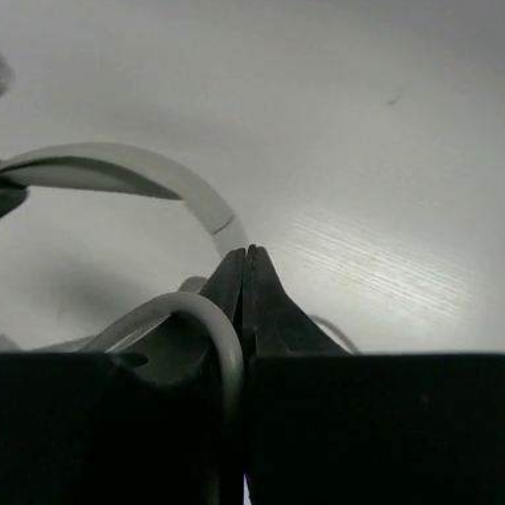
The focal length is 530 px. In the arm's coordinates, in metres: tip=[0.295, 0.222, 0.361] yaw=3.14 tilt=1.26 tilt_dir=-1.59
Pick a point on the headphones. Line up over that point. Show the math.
Headphones: at (112, 167)
Where the gripper would land: (247, 356)
Gap right in the picture ≈ -0.066 m
Gap up in the picture ≈ 0.068 m
Picture right, in the arm's axes = (cos(yaw), sin(yaw)) = (cos(3.14), sin(3.14)) = (-1.000, 0.002)
Picture up, in the arm's axes = (-sin(yaw), cos(yaw)) = (-0.002, -1.000)
Move = gap right · picture right + gap up · picture up = -0.066 · (-1.000, 0.002) + 0.068 · (-0.002, -1.000) = (0.066, -0.068) m
Target = tip + move = (0.295, 0.222) + (0.066, -0.068) = (0.361, 0.154) m
Length of the move = √(0.066² + (-0.068)²) = 0.095 m
Lined up to begin with (within 0.02 m)? 0.095 ≥ 0.02, so no
